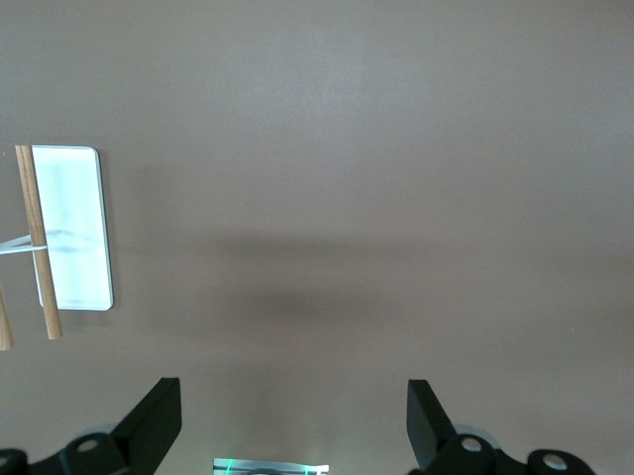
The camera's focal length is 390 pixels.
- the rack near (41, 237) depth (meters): 0.452
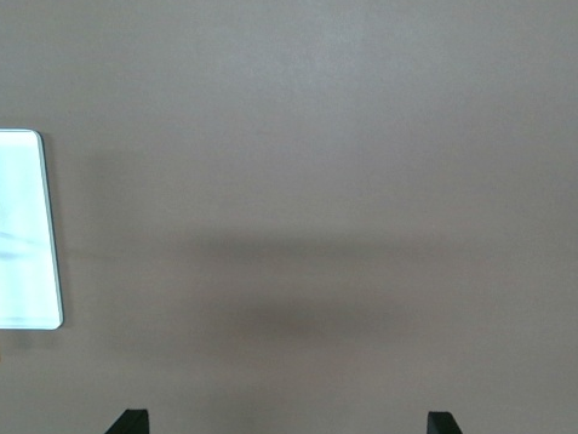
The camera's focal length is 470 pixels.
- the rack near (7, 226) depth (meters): 0.568
